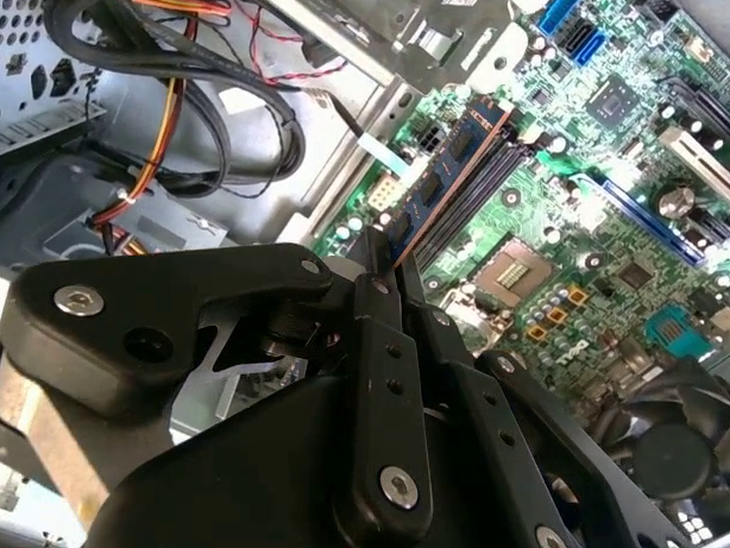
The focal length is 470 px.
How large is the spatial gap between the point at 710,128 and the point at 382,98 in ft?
0.597

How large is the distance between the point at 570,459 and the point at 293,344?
0.206 feet

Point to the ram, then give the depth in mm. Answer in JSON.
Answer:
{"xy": [450, 180], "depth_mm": 137}

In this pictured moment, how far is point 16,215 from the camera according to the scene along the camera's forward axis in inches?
7.61

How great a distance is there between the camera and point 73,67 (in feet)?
0.743

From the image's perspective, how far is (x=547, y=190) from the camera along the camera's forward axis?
283 millimetres

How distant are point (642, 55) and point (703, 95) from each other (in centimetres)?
3.7

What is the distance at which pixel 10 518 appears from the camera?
20.5 cm

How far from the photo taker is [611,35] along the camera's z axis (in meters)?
0.240

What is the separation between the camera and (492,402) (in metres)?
0.091

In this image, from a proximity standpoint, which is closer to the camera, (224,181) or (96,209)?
(96,209)

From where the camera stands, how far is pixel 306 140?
0.935ft

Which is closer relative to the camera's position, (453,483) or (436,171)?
(453,483)

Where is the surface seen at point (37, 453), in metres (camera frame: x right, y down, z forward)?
(-0.050, 0.027, 0.070)

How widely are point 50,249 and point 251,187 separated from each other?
4.71 inches

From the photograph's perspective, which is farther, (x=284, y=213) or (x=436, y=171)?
(x=284, y=213)

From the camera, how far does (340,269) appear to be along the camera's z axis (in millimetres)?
130

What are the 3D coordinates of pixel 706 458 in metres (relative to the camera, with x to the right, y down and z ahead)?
(0.181, 0.098, 0.248)
